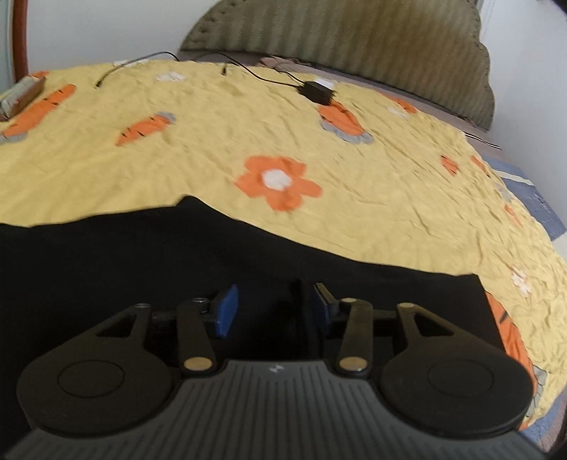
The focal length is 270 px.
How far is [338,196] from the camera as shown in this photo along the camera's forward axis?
0.964ft

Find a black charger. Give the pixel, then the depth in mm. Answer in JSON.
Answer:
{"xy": [316, 92], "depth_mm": 512}

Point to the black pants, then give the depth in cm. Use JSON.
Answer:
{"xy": [149, 269], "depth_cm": 17.0}

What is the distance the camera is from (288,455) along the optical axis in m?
0.034

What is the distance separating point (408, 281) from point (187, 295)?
0.612 feet

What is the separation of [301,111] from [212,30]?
26.00 inches

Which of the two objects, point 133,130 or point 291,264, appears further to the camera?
point 133,130

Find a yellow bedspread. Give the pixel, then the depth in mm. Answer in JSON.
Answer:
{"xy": [372, 199], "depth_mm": 308}

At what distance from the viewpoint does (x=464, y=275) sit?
0.789ft

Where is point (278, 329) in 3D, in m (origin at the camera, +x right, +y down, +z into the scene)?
(0.001, 0.066, 0.164)

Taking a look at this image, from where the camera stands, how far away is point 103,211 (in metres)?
0.201

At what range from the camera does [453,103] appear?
1.266 meters

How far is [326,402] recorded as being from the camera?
4.7cm

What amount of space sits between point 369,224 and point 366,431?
25.5cm

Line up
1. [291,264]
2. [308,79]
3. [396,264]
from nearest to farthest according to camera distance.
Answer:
[291,264] → [396,264] → [308,79]

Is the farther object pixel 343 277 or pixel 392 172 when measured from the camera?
pixel 392 172

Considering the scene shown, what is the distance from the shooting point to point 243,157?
0.987ft

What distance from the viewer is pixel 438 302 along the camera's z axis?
207 millimetres

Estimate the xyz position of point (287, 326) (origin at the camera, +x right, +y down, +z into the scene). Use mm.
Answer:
(7, 65, 166)

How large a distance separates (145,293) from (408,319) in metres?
0.154
